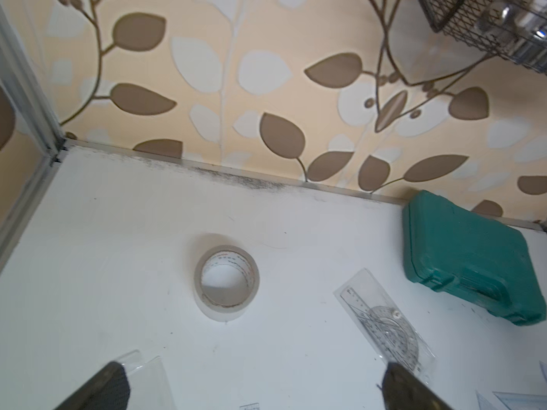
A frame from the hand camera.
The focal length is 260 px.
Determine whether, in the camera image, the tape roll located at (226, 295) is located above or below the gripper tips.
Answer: above
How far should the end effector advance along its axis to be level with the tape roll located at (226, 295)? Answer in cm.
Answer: 25.5 cm
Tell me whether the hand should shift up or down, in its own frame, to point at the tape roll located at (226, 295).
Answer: down
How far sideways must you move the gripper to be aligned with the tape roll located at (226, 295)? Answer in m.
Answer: left by 0.044 m
